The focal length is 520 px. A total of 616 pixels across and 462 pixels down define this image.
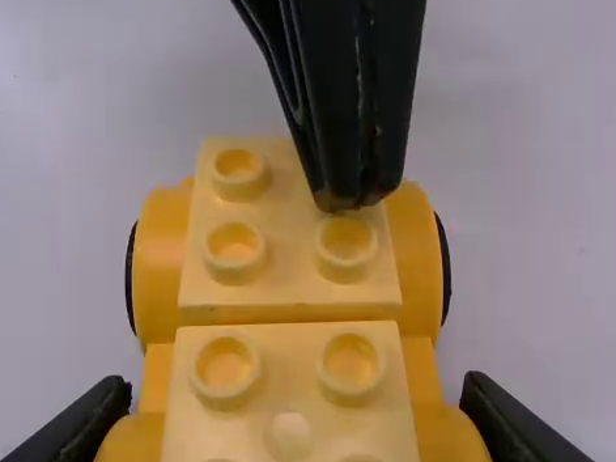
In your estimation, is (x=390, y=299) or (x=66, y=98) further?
(x=66, y=98)

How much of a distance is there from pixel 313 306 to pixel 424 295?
2.5 cm

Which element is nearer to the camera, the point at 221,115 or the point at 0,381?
the point at 0,381

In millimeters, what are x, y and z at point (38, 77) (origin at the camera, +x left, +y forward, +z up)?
(93, 173, 53)

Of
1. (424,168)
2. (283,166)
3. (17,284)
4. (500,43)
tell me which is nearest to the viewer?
(283,166)

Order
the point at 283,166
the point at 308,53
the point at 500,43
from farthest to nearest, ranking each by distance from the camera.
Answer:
the point at 500,43
the point at 283,166
the point at 308,53

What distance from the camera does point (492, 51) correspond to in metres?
0.183

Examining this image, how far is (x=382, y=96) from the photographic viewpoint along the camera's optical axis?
0.065 metres

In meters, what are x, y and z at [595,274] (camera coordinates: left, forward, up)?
(-0.070, 0.126, -0.010)

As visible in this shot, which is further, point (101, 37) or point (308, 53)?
point (101, 37)

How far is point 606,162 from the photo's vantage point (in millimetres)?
149

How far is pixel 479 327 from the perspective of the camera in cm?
11.8

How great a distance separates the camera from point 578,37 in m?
0.189

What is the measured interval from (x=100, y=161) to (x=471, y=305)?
11.0cm

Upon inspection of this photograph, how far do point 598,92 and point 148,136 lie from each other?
146 millimetres

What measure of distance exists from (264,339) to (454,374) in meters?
0.055

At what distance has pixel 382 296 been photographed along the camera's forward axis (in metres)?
0.077

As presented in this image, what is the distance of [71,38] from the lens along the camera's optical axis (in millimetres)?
187

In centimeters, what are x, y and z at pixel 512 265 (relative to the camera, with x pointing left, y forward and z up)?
(-5.0, 12.8, -0.8)

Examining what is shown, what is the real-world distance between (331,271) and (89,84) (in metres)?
0.134

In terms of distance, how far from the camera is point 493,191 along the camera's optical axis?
14.2cm

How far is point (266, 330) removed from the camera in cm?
7.5
